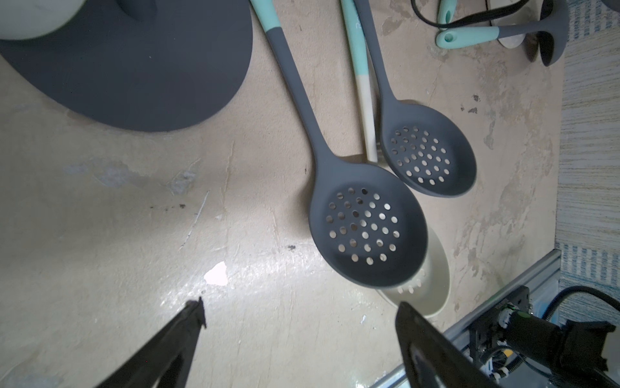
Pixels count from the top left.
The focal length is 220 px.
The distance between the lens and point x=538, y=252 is 0.454 metres.
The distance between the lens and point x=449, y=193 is 0.209 metres.
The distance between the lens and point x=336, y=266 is 0.166 metres.
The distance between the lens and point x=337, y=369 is 0.226 metres.
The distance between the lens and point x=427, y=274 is 0.218 metres.
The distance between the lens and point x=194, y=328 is 0.079 metres.
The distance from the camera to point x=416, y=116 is 0.237 metres.
